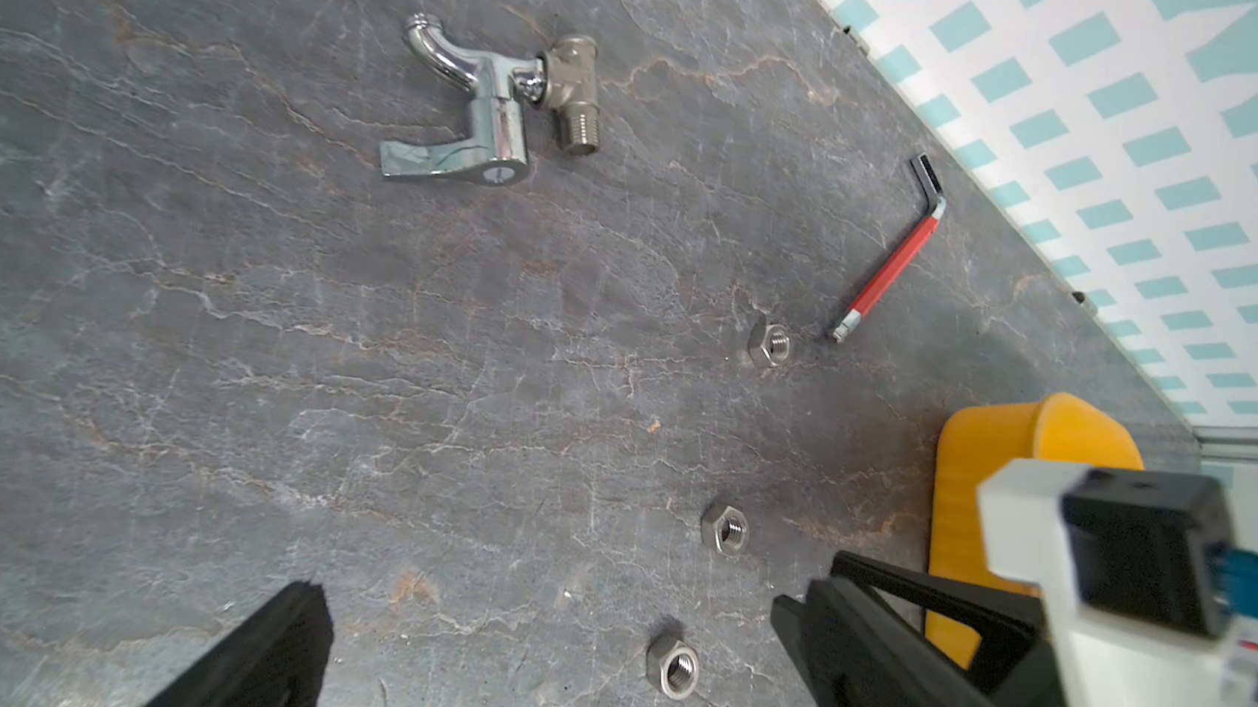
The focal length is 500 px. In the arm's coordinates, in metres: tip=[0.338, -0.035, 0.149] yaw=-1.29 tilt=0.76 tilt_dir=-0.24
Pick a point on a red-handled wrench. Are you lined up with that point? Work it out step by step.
Red-handled wrench: pixel (925, 228)
Where the gripper would land if lowered straight down: (420, 509)
Offset right in the picture ≈ 0.372 m
Offset up in the picture ≈ 0.175 m
Picture right, in the arm's axes = (cos(yaw), sin(yaw)) = (cos(-1.29), sin(-1.29)) = (0.277, -0.961)
Picture up, in the arm's axes = (-sin(yaw), cos(yaw)) = (0.961, 0.277)
Move = offset right × picture right + offset up × picture up = 0.372 × (0.277, -0.961) + 0.175 × (0.961, 0.277) = (0.271, -0.309) m
New position = tip + move = (0.338, -0.035) + (0.271, -0.309) = (0.609, -0.344) m
Distance to move = √(0.271² + (-0.309)²) = 0.411 m
Lined up (within 0.02 m)? 0.411 ≥ 0.02, so no
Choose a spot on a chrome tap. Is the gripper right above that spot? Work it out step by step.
Chrome tap: pixel (553, 79)
Where the gripper would land if lowered straight down: (420, 509)
Offset right in the picture ≈ 0.050 m
Offset up in the picture ≈ 0.191 m
Picture right, in the arm's axes = (cos(yaw), sin(yaw)) = (cos(-1.29), sin(-1.29)) = (0.277, -0.961)
Picture up, in the arm's axes = (-sin(yaw), cos(yaw)) = (0.961, 0.277)
Move = offset right × picture right + offset up × picture up = 0.050 × (0.277, -0.961) + 0.191 × (0.961, 0.277) = (0.197, 0.005) m
New position = tip + move = (0.338, -0.035) + (0.197, 0.005) = (0.535, -0.030) m
Distance to move = √(0.197² + 0.005²) = 0.197 m
Lined up (within 0.02 m)? 0.197 ≥ 0.02, so no
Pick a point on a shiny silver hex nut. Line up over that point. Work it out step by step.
Shiny silver hex nut: pixel (767, 336)
Where the gripper would land if lowered straight down: (420, 509)
Offset right in the picture ≈ 0.197 m
Offset up in the picture ≈ 0.084 m
Picture right, in the arm's axes = (cos(yaw), sin(yaw)) = (cos(-1.29), sin(-1.29)) = (0.277, -0.961)
Picture up, in the arm's axes = (-sin(yaw), cos(yaw)) = (0.961, 0.277)
Move = offset right × picture right + offset up × picture up = 0.197 × (0.277, -0.961) + 0.084 × (0.961, 0.277) = (0.135, -0.166) m
New position = tip + move = (0.338, -0.035) + (0.135, -0.166) = (0.473, -0.201) m
Distance to move = √(0.135² + (-0.166)²) = 0.214 m
Already lined up (within 0.02 m)? 0.214 ≥ 0.02, so no
